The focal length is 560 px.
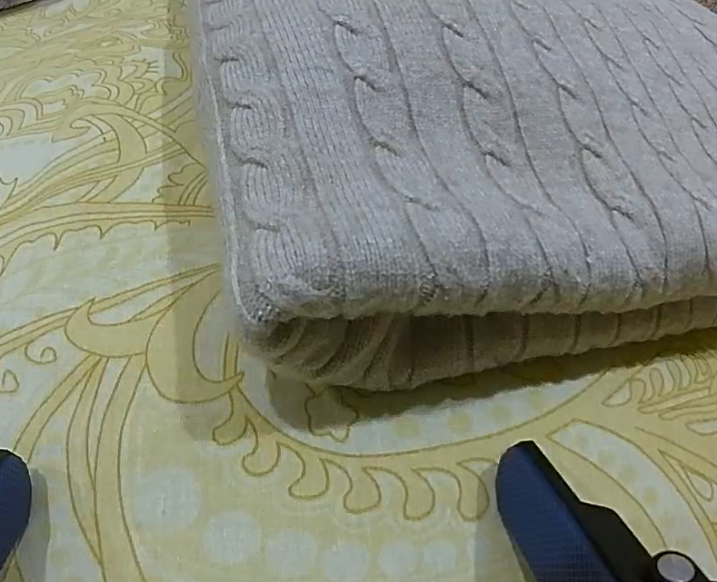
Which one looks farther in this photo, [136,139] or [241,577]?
[136,139]

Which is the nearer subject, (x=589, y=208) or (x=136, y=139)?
(x=589, y=208)

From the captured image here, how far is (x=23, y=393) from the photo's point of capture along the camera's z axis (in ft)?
0.363

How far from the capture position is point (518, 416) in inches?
5.04

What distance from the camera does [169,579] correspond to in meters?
0.095

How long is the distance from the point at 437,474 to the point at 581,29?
13.2cm

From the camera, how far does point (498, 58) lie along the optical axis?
0.129 meters

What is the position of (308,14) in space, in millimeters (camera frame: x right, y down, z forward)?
(-10, -68, 125)

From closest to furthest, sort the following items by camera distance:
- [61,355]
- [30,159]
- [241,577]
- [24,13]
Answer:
1. [241,577]
2. [61,355]
3. [30,159]
4. [24,13]

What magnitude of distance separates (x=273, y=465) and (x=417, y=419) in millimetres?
34

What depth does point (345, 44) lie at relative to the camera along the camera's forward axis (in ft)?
0.395

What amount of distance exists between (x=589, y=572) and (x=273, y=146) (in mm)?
94

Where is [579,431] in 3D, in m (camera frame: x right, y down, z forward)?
(0.055, 0.034, 0.127)

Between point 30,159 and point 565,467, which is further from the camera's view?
point 30,159

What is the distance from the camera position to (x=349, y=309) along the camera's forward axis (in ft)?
0.302

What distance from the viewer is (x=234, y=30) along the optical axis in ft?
0.411

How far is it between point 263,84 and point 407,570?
10.5cm

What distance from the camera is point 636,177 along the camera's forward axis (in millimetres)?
120

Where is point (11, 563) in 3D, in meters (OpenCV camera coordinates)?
(-0.068, 0.057, 0.089)

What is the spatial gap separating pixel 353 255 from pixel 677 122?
115 millimetres

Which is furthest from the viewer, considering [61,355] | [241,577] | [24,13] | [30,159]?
[24,13]

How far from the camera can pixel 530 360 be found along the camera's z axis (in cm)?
13.7
